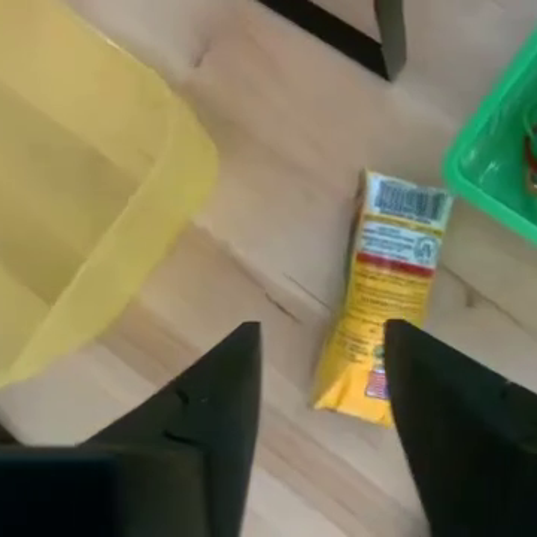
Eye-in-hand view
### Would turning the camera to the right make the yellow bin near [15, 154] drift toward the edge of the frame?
Yes.

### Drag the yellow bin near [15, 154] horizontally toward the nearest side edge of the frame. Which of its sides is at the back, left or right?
Right.

